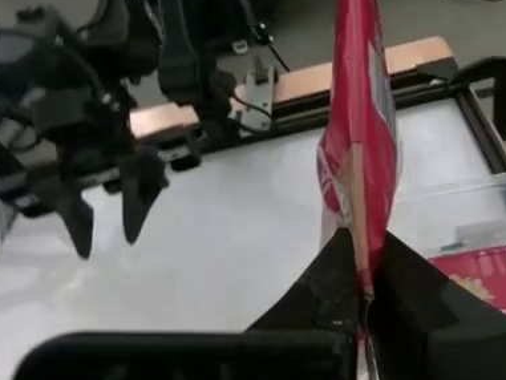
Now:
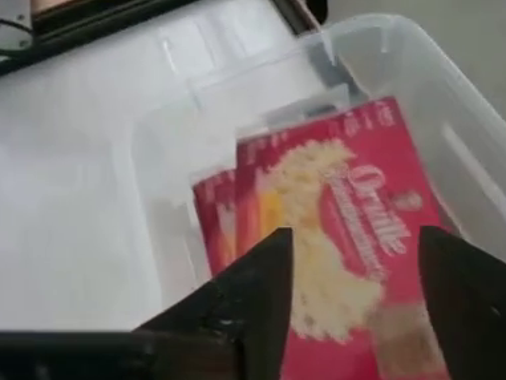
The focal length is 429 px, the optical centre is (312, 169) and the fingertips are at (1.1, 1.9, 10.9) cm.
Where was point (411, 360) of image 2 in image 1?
out of view
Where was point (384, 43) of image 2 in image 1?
out of view
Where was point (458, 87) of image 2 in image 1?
out of view
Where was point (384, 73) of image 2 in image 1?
out of view
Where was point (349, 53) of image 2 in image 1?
out of view
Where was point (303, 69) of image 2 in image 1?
[494, 198]
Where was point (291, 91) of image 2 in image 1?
[480, 212]
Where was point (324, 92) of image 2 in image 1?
out of view
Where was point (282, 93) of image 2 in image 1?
[472, 213]
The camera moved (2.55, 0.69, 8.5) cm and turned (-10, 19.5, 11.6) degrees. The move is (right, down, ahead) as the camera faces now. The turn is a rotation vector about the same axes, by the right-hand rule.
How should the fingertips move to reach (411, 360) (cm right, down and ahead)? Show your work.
In image 1: out of view, so can't triangulate
Depth ≈ 16.0 cm
Right of the camera = (x - centre x) * depth / focal length = (411 - 312) * 16.0 / 429 = 3.7 cm
Down from the camera = (y - centre y) * depth / focal length = (360 - 169) * 16.0 / 429 = 7.1 cm
From the fingertips = (right, down, depth) - fingertips = (3.7, 7.1, 16.0) - (1.1, 1.9, 10.9) = (2.6, 5.2, 5.1) cm
Between the fingers? no
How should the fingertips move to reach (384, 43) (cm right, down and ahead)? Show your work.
In image 1: out of view, so can't triangulate
Depth ≈ 25.0 cm
Right of the camera = (x - centre x) * depth / focal length = (384 - 312) * 25.0 / 429 = 4.2 cm
Down from the camera = (y - centre y) * depth / focal length = (43 - 169) * 25.0 / 429 = -7.3 cm
From the fingertips = (right, down, depth) - fingertips = (4.2, -7.3, 25.0) - (1.1, 1.9, 10.9) = (3.1, -9.2, 14.1) cm
Between the fingers? no
